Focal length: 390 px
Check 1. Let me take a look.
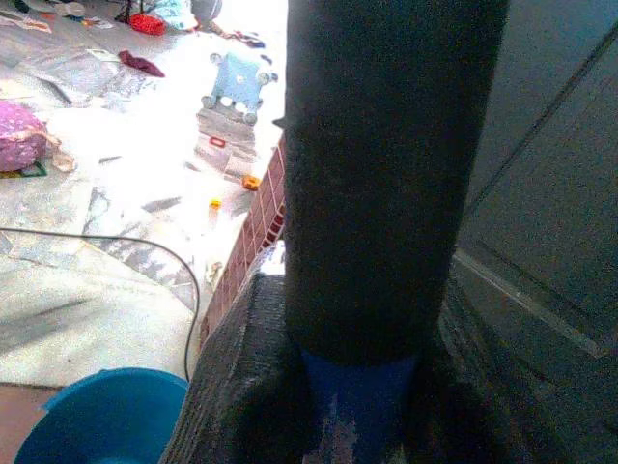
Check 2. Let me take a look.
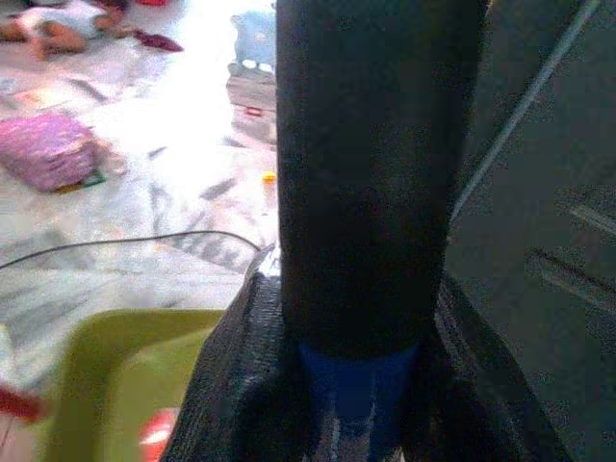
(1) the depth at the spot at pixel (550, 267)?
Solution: roughly 57.7 centimetres
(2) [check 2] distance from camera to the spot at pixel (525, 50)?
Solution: roughly 43.4 centimetres
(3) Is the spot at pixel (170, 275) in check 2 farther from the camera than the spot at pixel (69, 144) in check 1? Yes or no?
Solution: no
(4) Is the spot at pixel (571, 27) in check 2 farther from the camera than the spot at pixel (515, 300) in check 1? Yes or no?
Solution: no
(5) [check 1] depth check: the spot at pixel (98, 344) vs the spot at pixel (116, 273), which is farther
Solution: the spot at pixel (116, 273)
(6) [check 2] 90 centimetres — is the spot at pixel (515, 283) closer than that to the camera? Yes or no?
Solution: yes
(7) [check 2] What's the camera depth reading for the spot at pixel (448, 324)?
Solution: roughly 6.4 centimetres
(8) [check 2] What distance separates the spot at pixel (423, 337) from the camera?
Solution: roughly 6.2 centimetres
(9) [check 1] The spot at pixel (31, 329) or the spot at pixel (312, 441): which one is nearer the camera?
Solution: the spot at pixel (312, 441)
